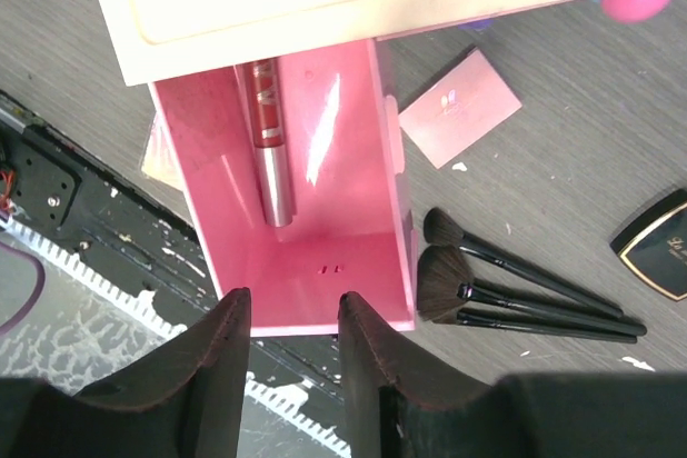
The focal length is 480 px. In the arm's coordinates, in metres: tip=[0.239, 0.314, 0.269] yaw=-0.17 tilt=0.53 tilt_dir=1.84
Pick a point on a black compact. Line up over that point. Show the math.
Black compact: pixel (681, 245)
Going straight down, the gripper lands at: (338, 207)
Gap right in the image: about 0.227 m
Gap up in the image: about -0.062 m
Image right, in the arm's axes = (cos(yaw), sin(yaw)) = (cos(-0.17), sin(-0.17)) = (0.986, -0.169)
Image up, in the arm's axes = (-sin(yaw), cos(yaw)) = (0.169, 0.986)
Move = gap right * image right + gap up * image up = 0.227 * (0.986, -0.169) + (-0.062) * (0.169, 0.986) = (0.213, -0.099) m
Target = tip + move = (0.239, 0.314) + (0.213, -0.099) = (0.452, 0.215) m
Length of the move = sqrt(0.213^2 + (-0.099)^2) = 0.235 m
Already lined up (within 0.02 m)? 0.235 >= 0.02, so no
